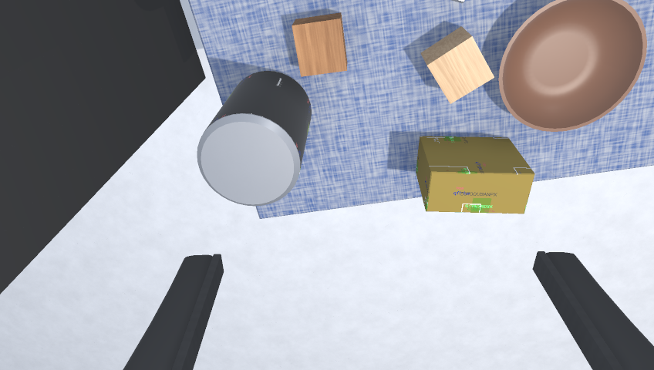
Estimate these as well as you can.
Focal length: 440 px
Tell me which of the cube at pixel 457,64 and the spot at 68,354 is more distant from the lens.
spot at 68,354
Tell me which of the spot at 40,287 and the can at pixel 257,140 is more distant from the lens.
spot at 40,287
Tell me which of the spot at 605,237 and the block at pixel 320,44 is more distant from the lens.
spot at 605,237
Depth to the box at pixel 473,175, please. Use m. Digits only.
0.353
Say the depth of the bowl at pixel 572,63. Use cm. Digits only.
37.0
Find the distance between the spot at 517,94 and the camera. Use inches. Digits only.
14.9
